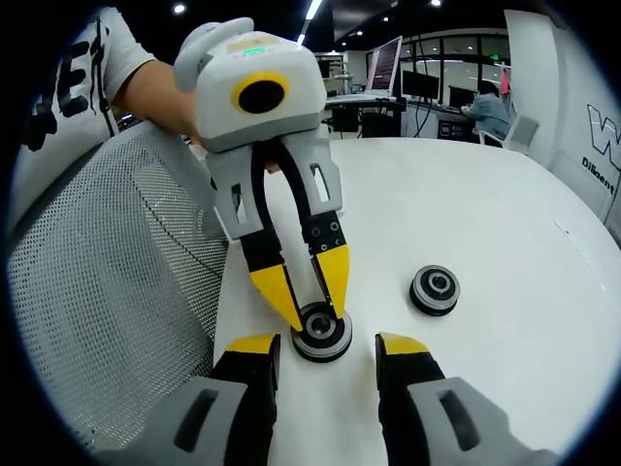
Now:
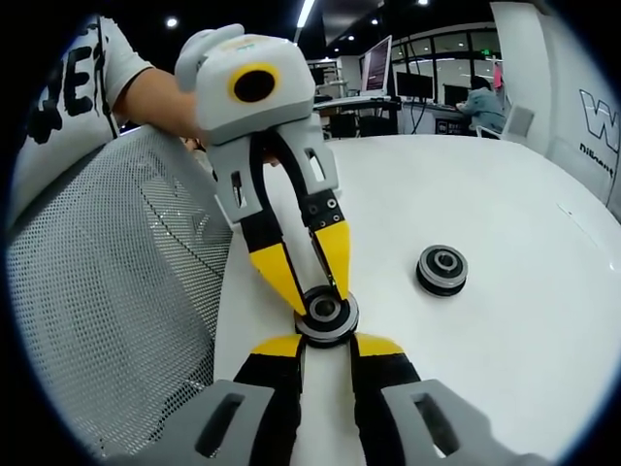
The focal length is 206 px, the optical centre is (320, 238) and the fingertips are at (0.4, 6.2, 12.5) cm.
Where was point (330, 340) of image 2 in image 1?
[324, 356]
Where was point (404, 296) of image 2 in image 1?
[396, 313]
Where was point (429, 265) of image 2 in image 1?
[423, 286]
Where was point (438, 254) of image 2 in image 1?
[432, 276]
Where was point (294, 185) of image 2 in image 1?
[296, 200]
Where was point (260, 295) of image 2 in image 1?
[258, 307]
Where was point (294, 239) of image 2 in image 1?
[292, 249]
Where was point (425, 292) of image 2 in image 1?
[417, 311]
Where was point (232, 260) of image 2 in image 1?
[230, 268]
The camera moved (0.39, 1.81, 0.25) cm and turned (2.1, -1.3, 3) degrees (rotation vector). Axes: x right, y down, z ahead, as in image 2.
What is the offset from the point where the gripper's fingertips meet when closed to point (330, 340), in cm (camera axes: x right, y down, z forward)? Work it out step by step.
Match in image 1: (324, 356)
Lens distortion: too large to triangulate
Depth ≈ 11.1 cm
Right of the camera ≈ 0.6 cm
Down from the camera ≈ 6.0 cm
From the fingertips = (right, down, depth) - fingertips = (0.6, 6.0, 11.1) - (0.4, 6.2, 12.5) = (0.2, -0.2, -1.4) cm
Between the fingers? yes
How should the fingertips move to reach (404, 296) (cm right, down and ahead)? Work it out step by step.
Match in image 1: (396, 313)
Lens distortion: too large to triangulate
Depth ≈ 14.0 cm
Right of the camera ≈ 6.2 cm
Down from the camera ≈ 4.3 cm
From the fingertips = (right, down, depth) - fingertips = (6.2, 4.3, 14.0) - (0.4, 6.2, 12.5) = (5.8, -1.9, 1.5) cm
Between the fingers? no
